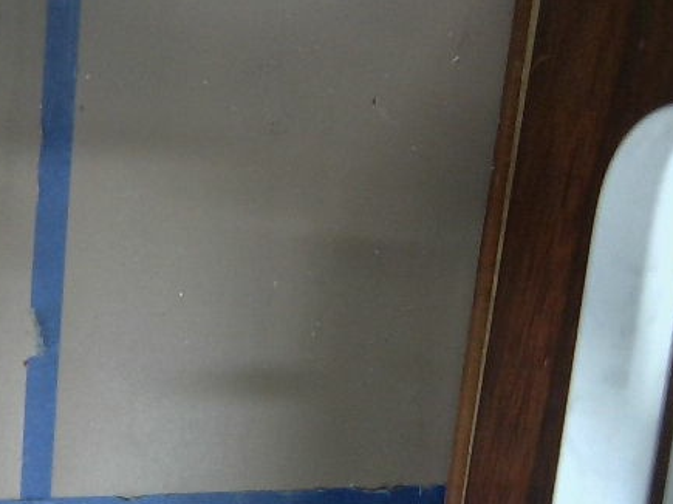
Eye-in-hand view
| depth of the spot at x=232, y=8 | 23.9 cm |
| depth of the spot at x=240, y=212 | 24.9 cm |
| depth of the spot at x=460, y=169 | 27.9 cm |
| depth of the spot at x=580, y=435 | 13.6 cm |
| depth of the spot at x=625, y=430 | 13.1 cm |
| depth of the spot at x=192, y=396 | 25.1 cm |
